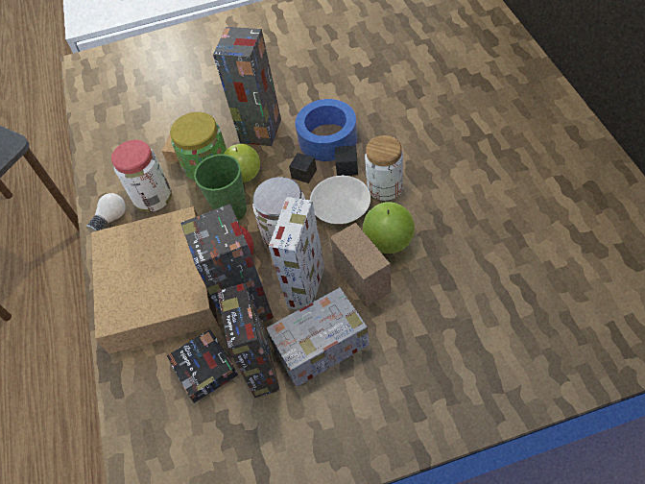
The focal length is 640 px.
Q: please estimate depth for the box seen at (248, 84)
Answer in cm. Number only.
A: 106.8
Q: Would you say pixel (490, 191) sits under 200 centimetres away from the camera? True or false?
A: true
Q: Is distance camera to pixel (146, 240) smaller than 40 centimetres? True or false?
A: false
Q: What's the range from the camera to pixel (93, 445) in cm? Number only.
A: 182.1
